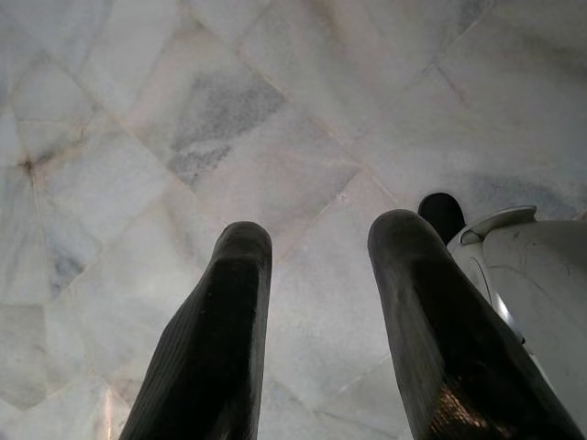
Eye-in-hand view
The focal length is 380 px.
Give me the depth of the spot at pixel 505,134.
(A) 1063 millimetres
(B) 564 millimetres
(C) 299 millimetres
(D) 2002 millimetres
(B) 564 millimetres

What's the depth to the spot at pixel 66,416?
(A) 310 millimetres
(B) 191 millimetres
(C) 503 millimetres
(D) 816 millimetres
(D) 816 millimetres

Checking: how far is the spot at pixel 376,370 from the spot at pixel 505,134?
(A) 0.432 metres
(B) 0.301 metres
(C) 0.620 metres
(A) 0.432 metres

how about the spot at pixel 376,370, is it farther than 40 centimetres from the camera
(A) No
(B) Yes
(B) Yes

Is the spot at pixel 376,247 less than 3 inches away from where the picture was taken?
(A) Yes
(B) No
(B) No

